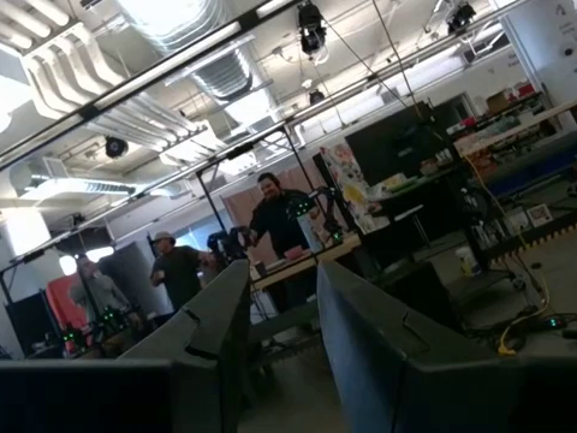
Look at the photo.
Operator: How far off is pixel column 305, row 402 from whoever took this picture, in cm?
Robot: That's 246.6 centimeters.
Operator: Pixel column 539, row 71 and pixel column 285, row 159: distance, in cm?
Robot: I'd say 335.0 centimeters.
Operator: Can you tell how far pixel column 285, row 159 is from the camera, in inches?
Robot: I'd estimate 174.1 inches.
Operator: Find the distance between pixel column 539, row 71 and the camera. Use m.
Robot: Its depth is about 5.019 meters.
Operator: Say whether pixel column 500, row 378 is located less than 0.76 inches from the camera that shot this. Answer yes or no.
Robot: No
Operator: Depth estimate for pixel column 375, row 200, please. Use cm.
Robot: It's roughly 302.8 centimeters from the lens.
